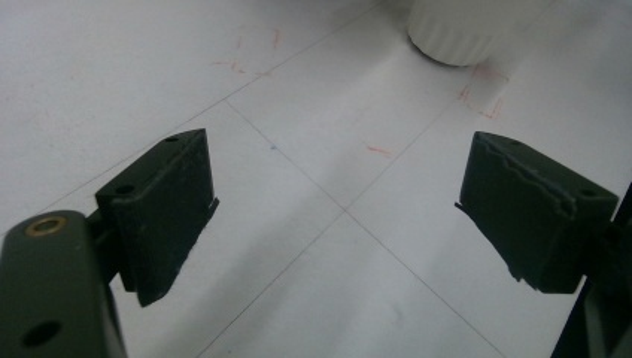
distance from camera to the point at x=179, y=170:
0.08 m
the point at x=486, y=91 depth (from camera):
0.21 m
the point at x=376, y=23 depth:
0.23 m
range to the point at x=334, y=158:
0.17 m
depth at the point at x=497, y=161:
0.08 m
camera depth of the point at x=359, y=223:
0.16 m
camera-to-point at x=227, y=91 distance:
0.19 m
